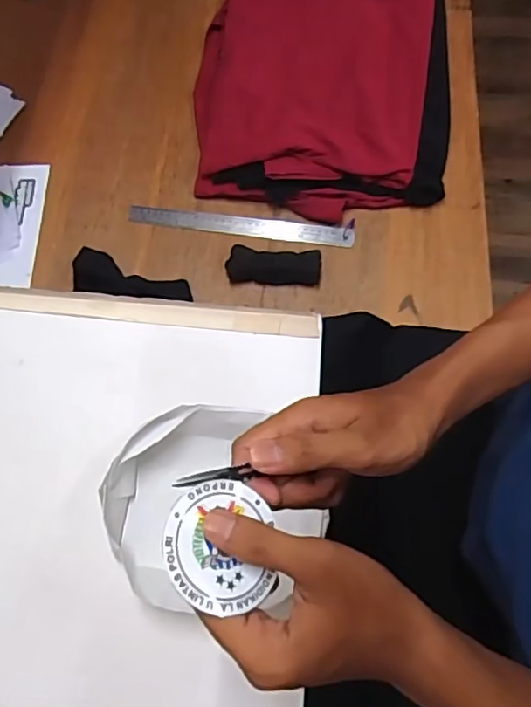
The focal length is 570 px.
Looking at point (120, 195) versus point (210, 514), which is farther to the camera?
point (120, 195)

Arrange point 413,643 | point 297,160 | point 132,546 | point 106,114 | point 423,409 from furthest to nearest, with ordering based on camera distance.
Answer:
point 106,114
point 297,160
point 132,546
point 423,409
point 413,643

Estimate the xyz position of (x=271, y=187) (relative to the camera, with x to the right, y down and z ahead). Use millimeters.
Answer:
(7, -239, 797)

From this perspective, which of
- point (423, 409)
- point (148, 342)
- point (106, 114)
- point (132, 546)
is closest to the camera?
point (423, 409)

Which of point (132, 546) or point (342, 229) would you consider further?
point (342, 229)

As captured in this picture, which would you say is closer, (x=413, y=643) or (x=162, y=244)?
(x=413, y=643)

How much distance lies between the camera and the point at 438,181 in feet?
2.607

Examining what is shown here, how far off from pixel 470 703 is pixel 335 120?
70.9 centimetres

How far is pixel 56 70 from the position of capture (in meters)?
0.905

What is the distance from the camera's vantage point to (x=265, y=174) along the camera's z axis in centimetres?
76.9

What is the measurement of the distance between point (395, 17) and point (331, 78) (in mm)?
164

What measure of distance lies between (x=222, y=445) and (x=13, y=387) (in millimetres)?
220

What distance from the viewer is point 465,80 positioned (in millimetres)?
877

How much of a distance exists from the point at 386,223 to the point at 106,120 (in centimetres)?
46.4

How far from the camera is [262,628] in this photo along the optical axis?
306mm

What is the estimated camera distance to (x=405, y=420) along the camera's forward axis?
1.136ft

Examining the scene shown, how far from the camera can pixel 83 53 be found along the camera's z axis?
91.3cm

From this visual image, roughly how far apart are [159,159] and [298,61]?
0.254m

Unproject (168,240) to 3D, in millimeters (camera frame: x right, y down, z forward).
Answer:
(-140, -165, 809)

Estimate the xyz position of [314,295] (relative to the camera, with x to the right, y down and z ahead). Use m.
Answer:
(0.066, -0.081, 0.775)

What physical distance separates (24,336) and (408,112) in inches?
24.21

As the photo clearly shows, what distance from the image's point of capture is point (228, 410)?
20.42 inches

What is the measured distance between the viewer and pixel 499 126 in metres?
1.759
